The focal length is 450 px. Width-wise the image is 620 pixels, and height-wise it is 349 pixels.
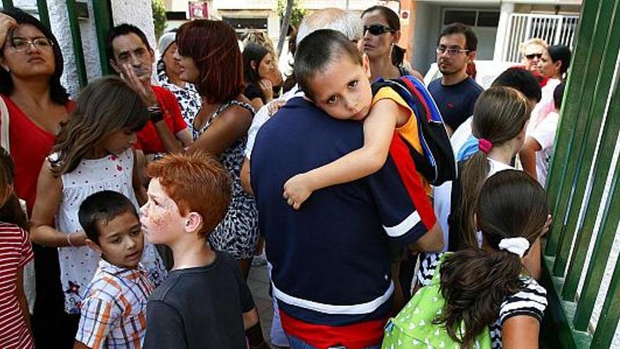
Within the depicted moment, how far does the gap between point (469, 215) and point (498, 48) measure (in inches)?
557

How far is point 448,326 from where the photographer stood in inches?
52.4

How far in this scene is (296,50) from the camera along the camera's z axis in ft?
4.95

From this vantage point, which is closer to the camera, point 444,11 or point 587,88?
point 587,88

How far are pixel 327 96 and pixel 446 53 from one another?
233cm

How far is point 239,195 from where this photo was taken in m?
2.31

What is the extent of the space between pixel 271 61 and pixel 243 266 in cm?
263

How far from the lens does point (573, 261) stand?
1.61m

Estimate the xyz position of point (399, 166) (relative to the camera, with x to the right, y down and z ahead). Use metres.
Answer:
(0.27, -0.02, 1.37)

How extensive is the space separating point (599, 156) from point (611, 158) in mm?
33

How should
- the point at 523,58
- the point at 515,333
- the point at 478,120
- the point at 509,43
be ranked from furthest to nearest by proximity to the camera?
1. the point at 509,43
2. the point at 523,58
3. the point at 478,120
4. the point at 515,333

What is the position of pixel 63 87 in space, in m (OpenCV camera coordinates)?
(-1.23, -0.44, 2.25)

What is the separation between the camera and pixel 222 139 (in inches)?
86.5

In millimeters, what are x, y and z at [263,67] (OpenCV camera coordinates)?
(-446, -1020, 4285)

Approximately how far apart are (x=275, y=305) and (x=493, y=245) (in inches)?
35.0

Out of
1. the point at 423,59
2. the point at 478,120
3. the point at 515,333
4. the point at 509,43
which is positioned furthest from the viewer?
the point at 423,59

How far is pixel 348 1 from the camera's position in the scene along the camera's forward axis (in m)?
17.4

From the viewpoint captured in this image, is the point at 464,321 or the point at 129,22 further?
the point at 129,22

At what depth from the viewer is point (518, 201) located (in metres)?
1.40

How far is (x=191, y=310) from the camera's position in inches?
51.4

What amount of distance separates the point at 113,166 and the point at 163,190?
29.8 inches

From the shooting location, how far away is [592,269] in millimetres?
1434
